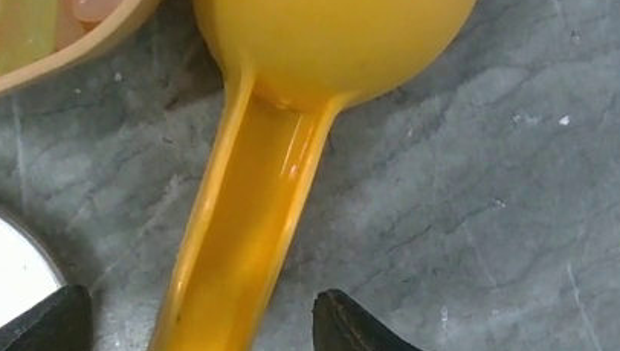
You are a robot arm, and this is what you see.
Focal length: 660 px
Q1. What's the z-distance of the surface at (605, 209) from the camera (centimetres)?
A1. ~17.5 cm

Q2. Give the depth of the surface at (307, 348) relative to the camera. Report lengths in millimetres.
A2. ~174 mm

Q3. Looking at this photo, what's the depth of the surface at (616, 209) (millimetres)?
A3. ~175 mm

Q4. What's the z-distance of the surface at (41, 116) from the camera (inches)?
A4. ~6.1 in

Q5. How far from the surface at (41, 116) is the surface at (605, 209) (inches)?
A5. ~5.6 in

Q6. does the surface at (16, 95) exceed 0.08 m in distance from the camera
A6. Yes

